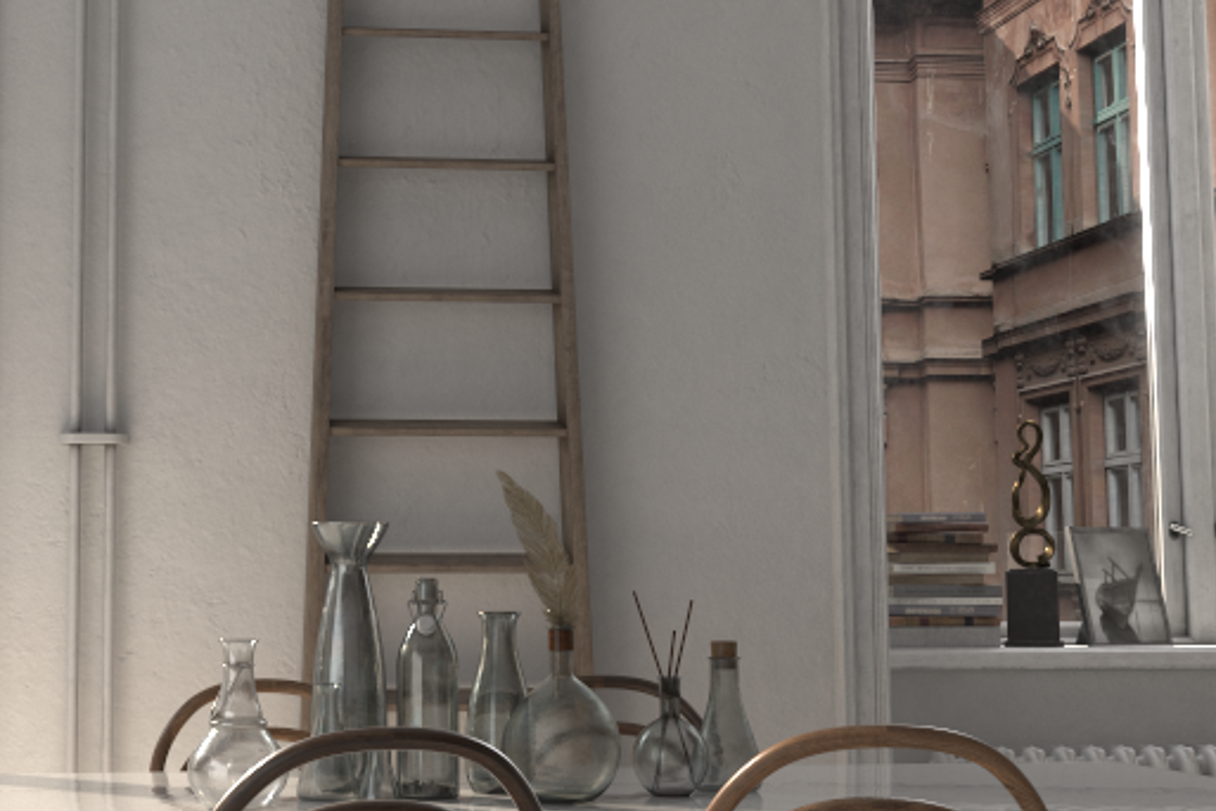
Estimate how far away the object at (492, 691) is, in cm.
299.6
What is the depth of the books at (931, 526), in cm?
449.6
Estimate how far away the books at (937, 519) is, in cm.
450.6
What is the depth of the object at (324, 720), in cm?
289.0
